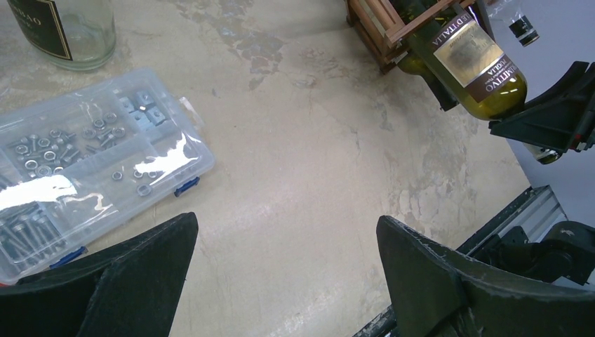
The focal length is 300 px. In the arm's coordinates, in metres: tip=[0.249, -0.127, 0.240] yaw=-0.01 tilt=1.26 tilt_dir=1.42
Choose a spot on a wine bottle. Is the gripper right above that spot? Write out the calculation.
Wine bottle: at (459, 52)
Spot straight below the gripper: (208, 262)
Error right in the image ~ 0.244 m
Error up in the image ~ 0.245 m
Image right, in the arm's axes = (cos(yaw), sin(yaw)) = (cos(-0.01), sin(-0.01)) = (1.000, -0.010)
Image up, in the arm's axes = (-sin(yaw), cos(yaw)) = (0.010, 1.000)
Move = error right * image right + error up * image up = 0.244 * (1.000, -0.010) + 0.245 * (0.010, 1.000) = (0.246, 0.243) m
Goal = tip + move = (0.249, -0.127) + (0.246, 0.243) = (0.495, 0.116) m
Length of the move = sqrt(0.246**2 + 0.243**2) = 0.346 m
Lined up (within 0.02 m)? 0.346 >= 0.02, so no
